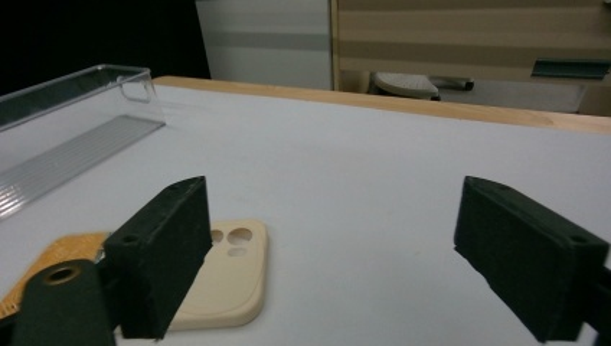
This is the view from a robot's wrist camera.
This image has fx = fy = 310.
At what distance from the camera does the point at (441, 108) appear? 17.5 inches
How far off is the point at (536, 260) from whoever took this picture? 2.7 inches
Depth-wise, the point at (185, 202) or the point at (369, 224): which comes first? the point at (185, 202)
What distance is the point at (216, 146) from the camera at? 14.3 inches
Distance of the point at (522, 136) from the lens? 12.9 inches
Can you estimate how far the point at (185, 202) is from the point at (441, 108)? 17.2 inches
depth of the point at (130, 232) 2.7 inches
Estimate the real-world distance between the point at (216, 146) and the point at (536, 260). 13.3 inches
